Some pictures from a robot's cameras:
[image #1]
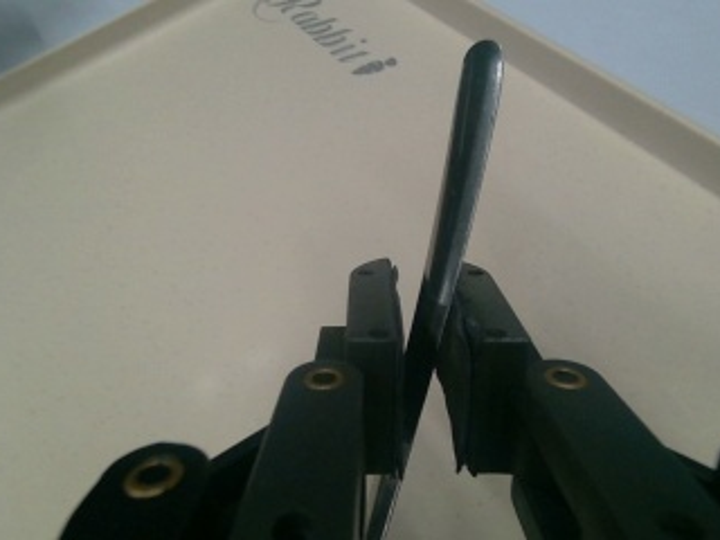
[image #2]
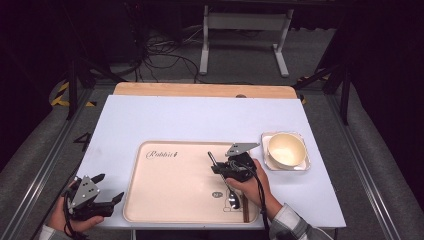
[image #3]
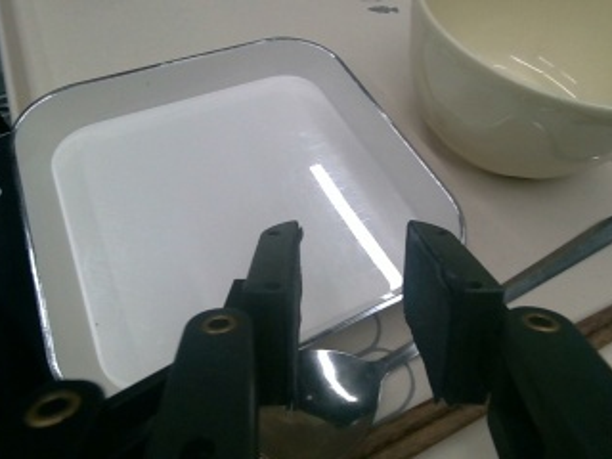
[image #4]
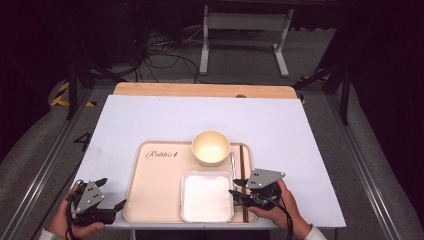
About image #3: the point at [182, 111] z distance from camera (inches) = 8
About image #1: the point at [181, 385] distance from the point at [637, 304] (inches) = 5
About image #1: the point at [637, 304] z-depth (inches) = 5
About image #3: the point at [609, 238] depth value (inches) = 7
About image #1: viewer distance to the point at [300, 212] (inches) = 7
